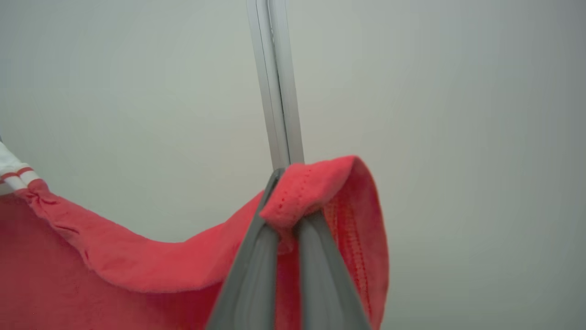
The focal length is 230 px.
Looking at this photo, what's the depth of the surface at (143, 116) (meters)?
The depth is 0.533 meters.

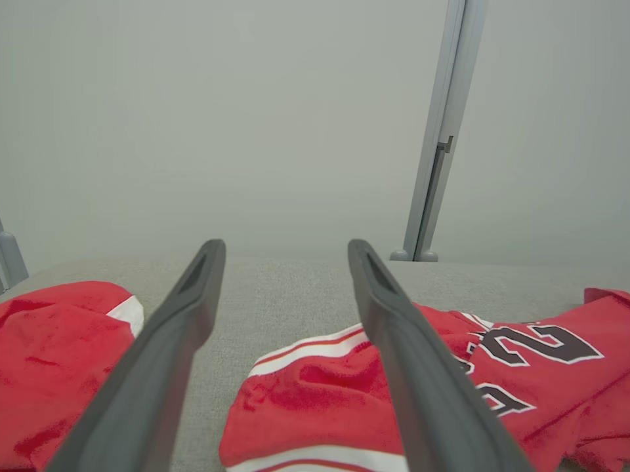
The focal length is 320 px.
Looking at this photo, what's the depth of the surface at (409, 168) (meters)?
The depth is 0.688 meters.

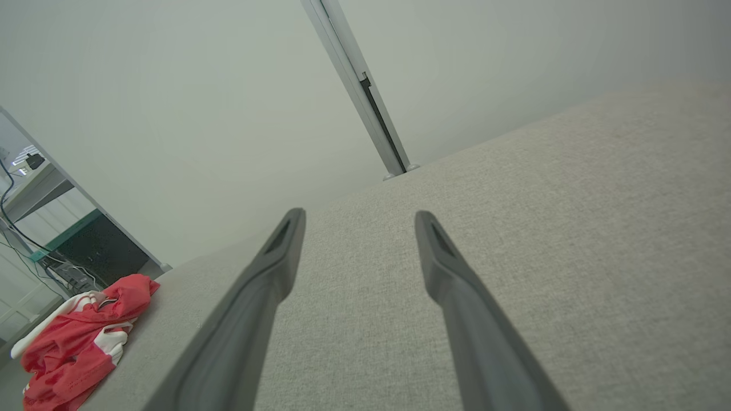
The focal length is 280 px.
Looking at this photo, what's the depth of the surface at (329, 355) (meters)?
The depth is 0.225 meters.

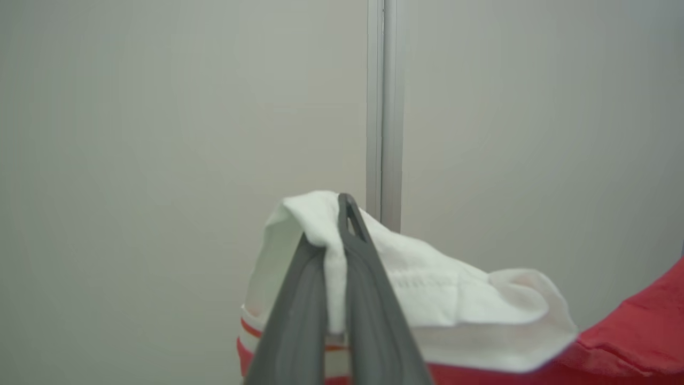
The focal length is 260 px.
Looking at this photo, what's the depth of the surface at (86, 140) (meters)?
The depth is 0.346 meters.

